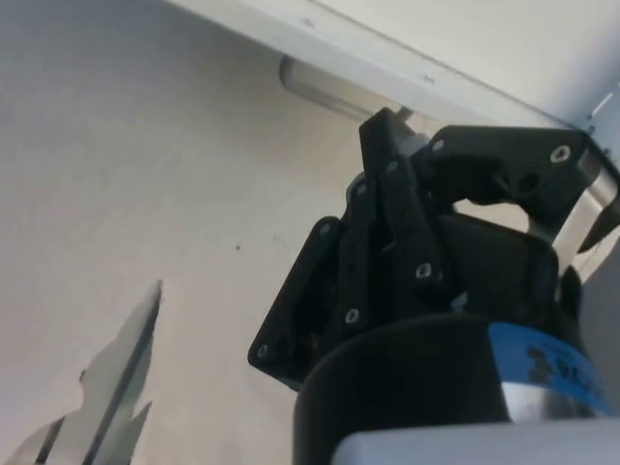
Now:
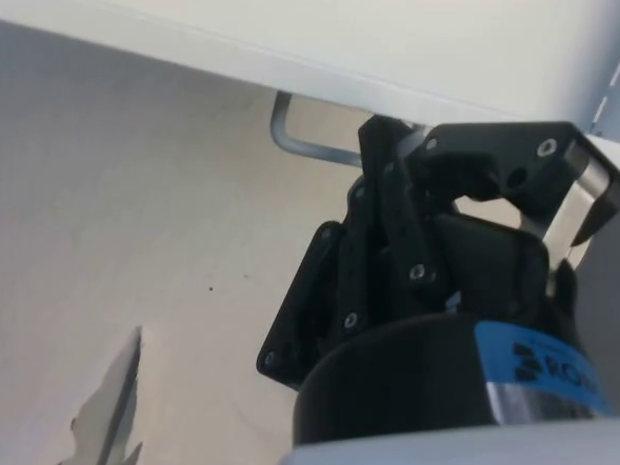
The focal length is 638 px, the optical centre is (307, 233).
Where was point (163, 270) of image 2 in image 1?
[193, 223]
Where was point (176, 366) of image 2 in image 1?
[194, 325]
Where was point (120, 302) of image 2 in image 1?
[145, 252]
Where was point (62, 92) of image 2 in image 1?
[109, 18]
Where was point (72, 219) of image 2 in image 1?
[104, 158]
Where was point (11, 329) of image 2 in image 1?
[27, 270]
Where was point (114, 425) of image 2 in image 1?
[124, 381]
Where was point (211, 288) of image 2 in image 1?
[237, 247]
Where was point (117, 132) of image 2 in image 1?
[161, 68]
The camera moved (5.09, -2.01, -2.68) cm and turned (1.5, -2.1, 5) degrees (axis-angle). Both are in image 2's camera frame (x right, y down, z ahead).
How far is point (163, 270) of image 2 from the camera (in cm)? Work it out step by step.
Match in image 1: (193, 223)
Lens distortion: small
With the camera's turn undone = (193, 223) rotated by (-1.5, 2.1, -5) degrees = (217, 249)
Shift in x = 217 - 163 = 54 px
Pixels from centre = 217 - 307 = -90 px
Depth = (focal length * move right - pixels from centre * move ahead) / shift = (638 * 5.09 - (-90) * (-2.68)) / 54 = (3247.42 - 241.2) / 54 = 3006.22 / 54 = 55.7 cm
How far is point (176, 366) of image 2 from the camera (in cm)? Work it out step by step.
Match in image 1: (194, 325)
Lens distortion: small
With the camera's turn undone = (194, 325) rotated by (-1.5, 2.1, -5) degrees = (227, 350)
Shift in x = 227 - 176 = 51 px
Pixels from centre = 227 - 307 = -80 px
Depth = (focal length * move right - pixels from centre * move ahead) / shift = (638 * 5.09 - (-80) * (-2.68)) / 51 = (3247.42 - 214.4) / 51 = 3033.02 / 51 = 59.5 cm
